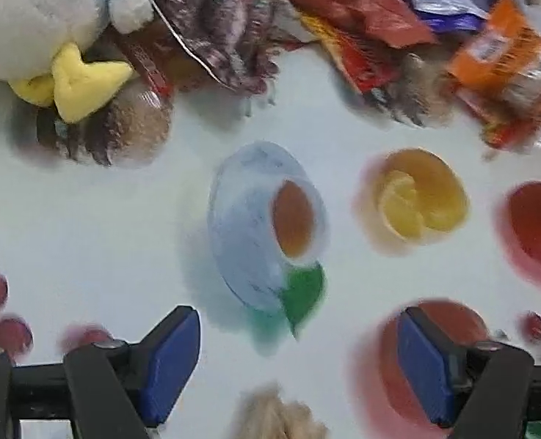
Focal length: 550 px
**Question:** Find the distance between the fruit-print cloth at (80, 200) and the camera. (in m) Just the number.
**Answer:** 0.290

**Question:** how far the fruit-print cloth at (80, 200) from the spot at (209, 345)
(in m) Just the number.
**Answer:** 0.107

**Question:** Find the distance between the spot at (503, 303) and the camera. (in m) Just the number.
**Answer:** 0.327

